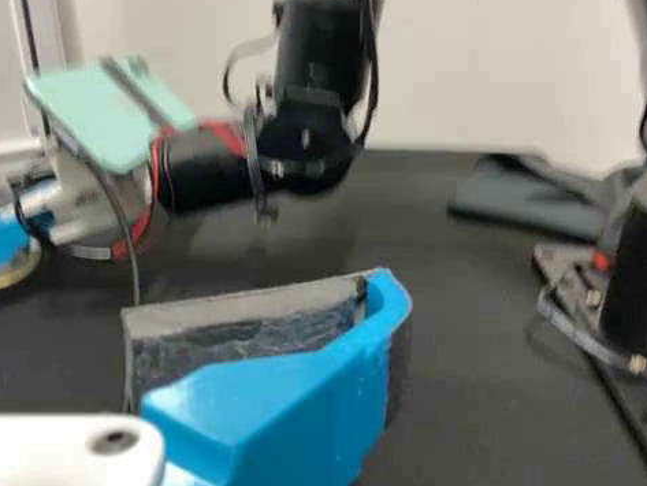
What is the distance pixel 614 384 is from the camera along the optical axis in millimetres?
351

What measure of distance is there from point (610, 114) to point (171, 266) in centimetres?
59.2

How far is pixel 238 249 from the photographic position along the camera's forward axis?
1.653 ft

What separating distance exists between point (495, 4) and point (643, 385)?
20.17 inches

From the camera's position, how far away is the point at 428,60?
2.453 feet

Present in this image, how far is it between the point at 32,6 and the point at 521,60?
549 mm

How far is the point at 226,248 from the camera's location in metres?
0.503

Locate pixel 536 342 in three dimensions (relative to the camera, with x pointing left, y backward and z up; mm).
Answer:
(-135, -397, -63)

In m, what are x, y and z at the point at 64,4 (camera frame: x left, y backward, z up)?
(0.305, -0.711, 0.281)

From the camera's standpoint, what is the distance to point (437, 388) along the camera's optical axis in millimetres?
352

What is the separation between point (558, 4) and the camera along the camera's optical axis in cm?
72.0

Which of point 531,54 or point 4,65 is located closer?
point 4,65

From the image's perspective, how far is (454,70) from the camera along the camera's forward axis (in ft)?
2.467

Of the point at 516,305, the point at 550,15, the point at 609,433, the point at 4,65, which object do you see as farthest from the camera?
the point at 550,15

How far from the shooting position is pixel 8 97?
2.026 feet

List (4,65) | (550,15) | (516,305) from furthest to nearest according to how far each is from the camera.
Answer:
1. (550,15)
2. (4,65)
3. (516,305)

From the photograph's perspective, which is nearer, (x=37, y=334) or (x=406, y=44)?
(x=37, y=334)

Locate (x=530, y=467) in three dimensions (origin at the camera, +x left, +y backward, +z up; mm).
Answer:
(-98, -302, -107)

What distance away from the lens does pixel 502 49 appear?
2.433 feet

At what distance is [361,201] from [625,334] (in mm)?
291

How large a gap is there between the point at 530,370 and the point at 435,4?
1.632 ft

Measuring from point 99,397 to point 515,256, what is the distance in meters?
0.337

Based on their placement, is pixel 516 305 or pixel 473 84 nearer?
pixel 516 305
